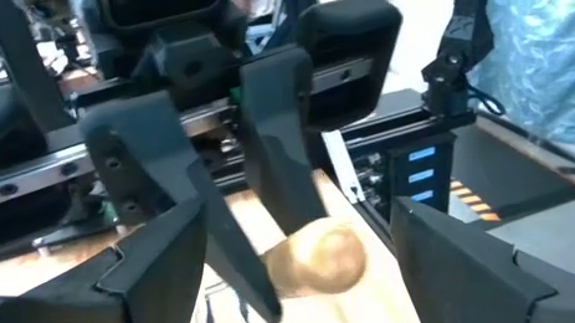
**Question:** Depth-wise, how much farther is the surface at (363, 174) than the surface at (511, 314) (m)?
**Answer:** Approx. 0.606 m.

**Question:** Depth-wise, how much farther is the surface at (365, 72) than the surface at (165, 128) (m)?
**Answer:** Approx. 0.059 m.

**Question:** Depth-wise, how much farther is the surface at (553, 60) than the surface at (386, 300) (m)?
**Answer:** Approx. 1.558 m.

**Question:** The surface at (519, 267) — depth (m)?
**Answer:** Approx. 0.069 m.

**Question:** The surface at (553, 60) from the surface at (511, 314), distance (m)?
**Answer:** Approx. 2.338 m.

